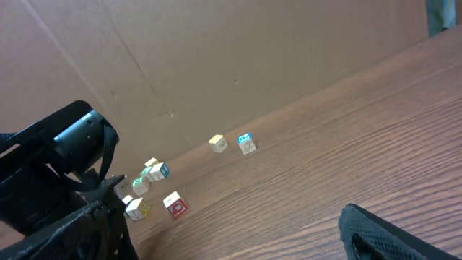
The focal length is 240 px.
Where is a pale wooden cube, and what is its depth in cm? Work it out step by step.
Position in the image: (140, 185)
Endpoints: (133, 189), (149, 181)
Apparent size = sqrt((149 - 133)**2 + (189 - 181)**2) = 18 px
Physical size ~ 4.1 cm
Depth = focal length * physical size / apparent size = 240 * 4.1 / 18 = 54.7 cm
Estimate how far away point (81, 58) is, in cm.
55.7
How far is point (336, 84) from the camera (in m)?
0.584
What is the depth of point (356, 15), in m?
0.544
